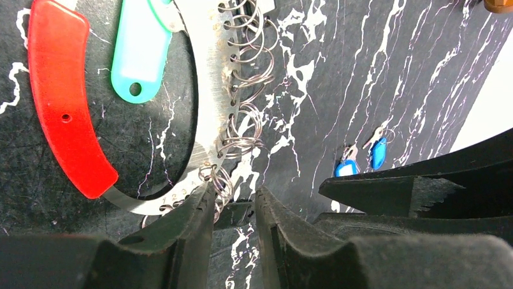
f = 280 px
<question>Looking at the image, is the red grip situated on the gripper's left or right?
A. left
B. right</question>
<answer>A</answer>
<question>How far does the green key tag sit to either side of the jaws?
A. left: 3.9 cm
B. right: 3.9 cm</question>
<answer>A</answer>
